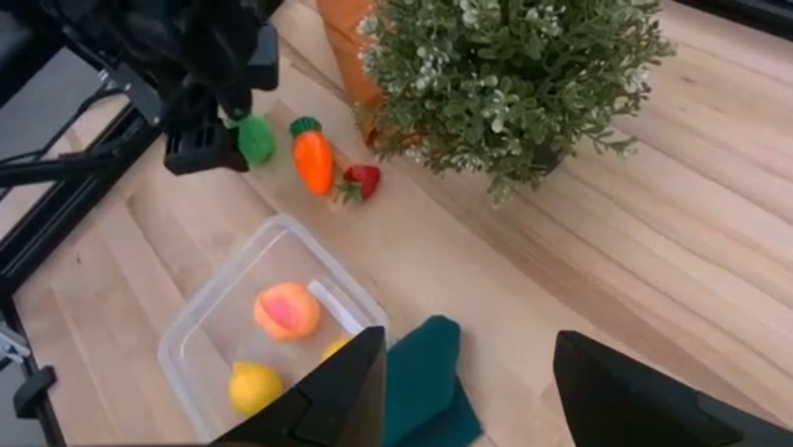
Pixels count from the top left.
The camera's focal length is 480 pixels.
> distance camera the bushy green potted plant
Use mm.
Around 274 mm.
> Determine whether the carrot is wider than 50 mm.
No.
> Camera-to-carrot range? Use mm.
Around 474 mm.
